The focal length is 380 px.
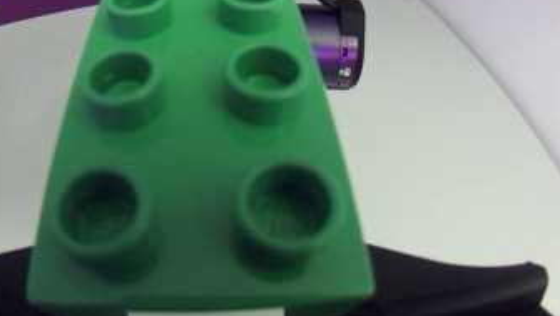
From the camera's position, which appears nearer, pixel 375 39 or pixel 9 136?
pixel 9 136

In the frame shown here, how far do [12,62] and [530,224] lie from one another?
81.0cm

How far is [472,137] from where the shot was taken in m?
0.528

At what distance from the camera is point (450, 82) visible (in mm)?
595

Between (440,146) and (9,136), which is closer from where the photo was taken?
(9,136)

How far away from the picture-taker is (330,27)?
219 millimetres

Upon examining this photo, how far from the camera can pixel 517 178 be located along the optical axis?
499mm

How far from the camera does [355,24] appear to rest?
21.8cm

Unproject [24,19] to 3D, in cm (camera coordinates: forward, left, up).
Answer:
(52.9, 44.6, 24.3)

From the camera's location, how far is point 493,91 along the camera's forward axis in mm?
608

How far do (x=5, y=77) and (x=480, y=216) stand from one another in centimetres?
69.7

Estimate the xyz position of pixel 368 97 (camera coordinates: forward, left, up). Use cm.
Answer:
(53.6, -12.9, 8.4)

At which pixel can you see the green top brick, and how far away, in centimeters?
[203, 154], 5.6 centimeters

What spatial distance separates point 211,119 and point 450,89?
611 mm

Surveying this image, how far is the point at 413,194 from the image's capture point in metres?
0.452

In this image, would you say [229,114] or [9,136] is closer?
[229,114]

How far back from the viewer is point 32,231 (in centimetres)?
33.9

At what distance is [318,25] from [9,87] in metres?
0.466
